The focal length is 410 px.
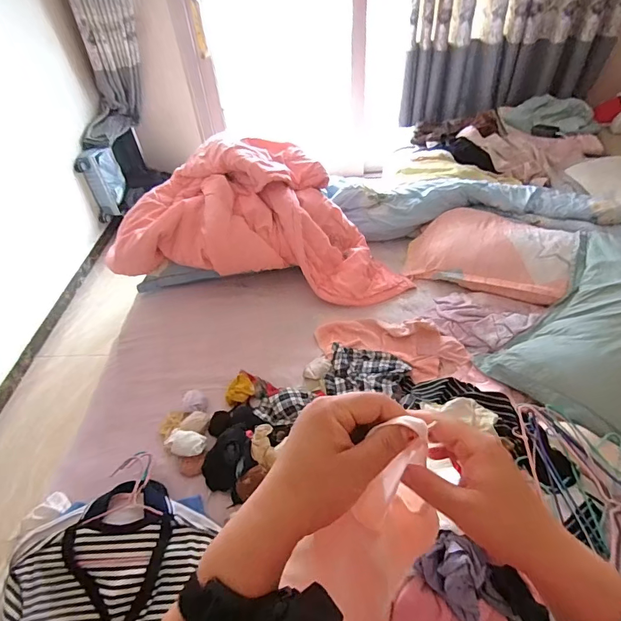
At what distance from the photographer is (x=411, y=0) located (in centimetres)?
220.6

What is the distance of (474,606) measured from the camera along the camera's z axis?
715 millimetres

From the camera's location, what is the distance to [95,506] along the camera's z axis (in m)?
0.883

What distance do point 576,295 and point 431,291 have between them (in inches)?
16.65

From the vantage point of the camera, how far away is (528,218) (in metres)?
1.520

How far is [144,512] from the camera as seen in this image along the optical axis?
87.5cm

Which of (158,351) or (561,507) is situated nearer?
(561,507)

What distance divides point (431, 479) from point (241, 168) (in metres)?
1.263

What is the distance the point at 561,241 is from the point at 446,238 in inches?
13.93

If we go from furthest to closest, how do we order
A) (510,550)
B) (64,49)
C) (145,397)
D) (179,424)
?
1. (64,49)
2. (145,397)
3. (179,424)
4. (510,550)

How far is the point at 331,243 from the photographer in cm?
142.0

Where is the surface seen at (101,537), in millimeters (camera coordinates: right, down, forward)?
(-424, 462, 842)

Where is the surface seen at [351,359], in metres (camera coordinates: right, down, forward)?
(0.115, 0.135, 1.154)

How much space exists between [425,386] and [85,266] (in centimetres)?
201.5

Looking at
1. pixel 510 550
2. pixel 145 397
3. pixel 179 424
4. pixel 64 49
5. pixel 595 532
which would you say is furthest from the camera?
pixel 64 49

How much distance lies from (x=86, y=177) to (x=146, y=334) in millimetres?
1505

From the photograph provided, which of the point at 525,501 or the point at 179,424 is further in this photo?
the point at 179,424

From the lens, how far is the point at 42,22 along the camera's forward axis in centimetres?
206.5

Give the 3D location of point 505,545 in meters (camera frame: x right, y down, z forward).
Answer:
(0.134, 0.161, 0.284)

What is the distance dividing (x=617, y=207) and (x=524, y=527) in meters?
1.501

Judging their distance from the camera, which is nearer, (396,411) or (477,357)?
(396,411)

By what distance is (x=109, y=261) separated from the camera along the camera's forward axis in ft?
4.574

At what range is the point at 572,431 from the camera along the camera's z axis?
957 mm
